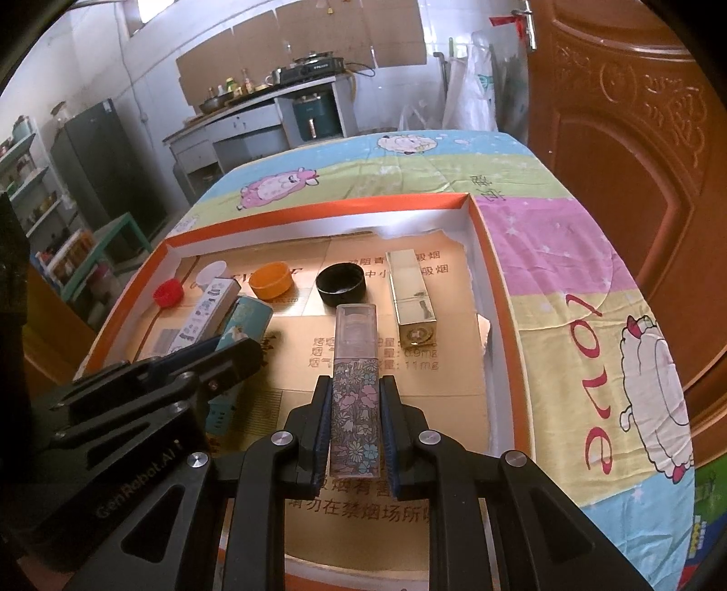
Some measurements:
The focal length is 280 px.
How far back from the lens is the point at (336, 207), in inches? 8.0 inches
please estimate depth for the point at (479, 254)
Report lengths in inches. 6.3 inches
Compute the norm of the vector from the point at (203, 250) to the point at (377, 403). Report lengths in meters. 0.238 meters
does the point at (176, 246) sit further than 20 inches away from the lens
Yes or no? no
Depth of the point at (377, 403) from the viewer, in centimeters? 10.9 centimeters
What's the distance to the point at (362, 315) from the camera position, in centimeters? 13.6 centimeters
